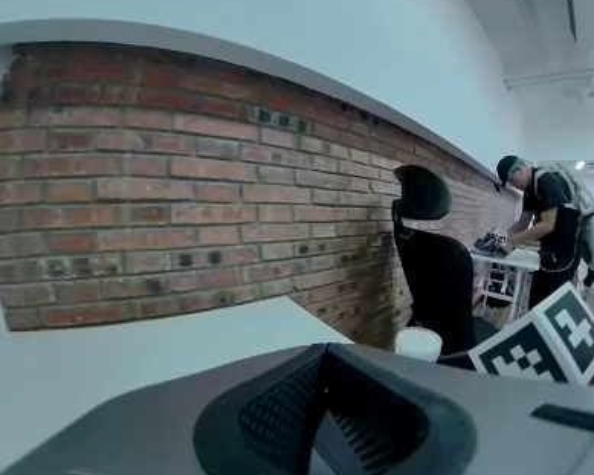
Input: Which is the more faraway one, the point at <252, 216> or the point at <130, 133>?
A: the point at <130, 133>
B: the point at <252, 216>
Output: B
